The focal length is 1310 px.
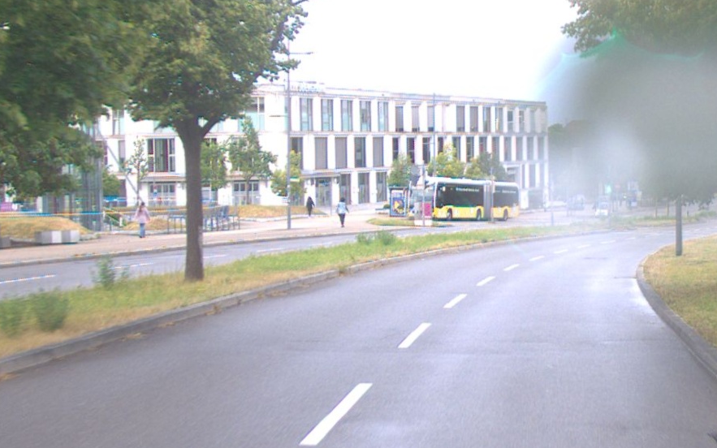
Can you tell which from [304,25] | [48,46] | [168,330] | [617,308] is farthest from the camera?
[304,25]

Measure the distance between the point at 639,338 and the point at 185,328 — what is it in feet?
18.6

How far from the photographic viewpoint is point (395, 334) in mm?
16307

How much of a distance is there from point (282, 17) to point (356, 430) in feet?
46.1

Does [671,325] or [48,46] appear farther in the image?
[671,325]

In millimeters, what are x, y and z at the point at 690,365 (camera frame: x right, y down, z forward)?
(3337, 1367, 12952)

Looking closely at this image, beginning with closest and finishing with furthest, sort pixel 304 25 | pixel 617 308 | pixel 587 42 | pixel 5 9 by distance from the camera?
pixel 5 9 → pixel 617 308 → pixel 587 42 → pixel 304 25

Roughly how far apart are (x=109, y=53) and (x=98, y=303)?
548 cm

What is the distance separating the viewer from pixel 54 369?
12.7 m

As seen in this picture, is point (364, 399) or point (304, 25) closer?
point (364, 399)

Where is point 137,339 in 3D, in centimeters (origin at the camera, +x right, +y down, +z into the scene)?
(-252, 127, 1560)

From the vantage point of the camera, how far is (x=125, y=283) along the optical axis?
2221 cm

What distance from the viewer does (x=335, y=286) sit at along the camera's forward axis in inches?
1007

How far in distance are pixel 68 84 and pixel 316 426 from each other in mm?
5878

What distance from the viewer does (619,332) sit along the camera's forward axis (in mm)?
16355

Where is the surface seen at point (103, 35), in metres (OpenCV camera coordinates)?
(-2.51, -1.79, 13.48)

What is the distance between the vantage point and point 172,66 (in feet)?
70.4

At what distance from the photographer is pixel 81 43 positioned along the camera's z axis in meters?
13.3

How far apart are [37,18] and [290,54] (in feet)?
34.7

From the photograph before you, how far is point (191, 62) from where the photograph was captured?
70.4 ft

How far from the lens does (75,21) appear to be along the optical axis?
14.3 meters

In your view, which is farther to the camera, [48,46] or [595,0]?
[595,0]

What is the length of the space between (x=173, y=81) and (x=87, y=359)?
29.2ft
